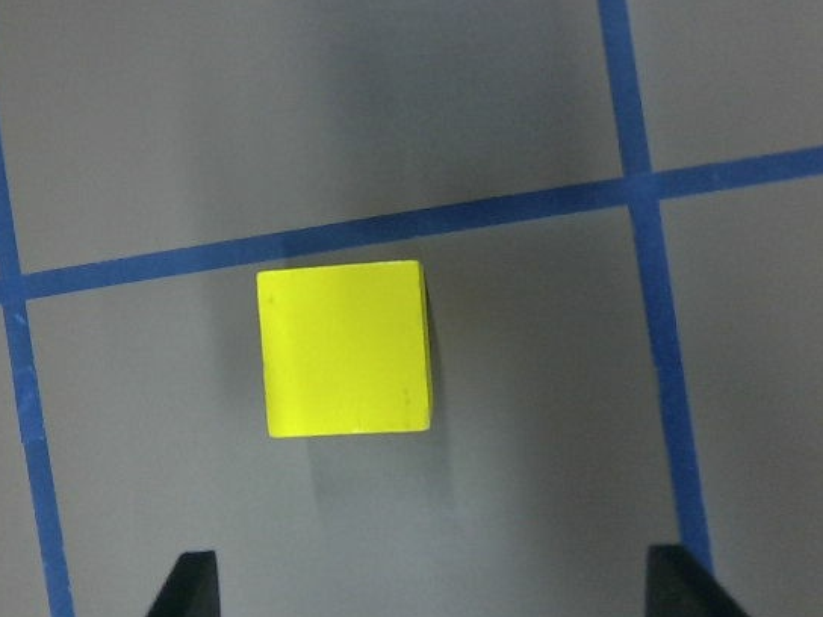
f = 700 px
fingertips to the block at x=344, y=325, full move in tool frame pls 0.8 in to the left; 1.9 in up; 2.1 in forward
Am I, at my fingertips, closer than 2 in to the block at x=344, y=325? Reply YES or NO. NO
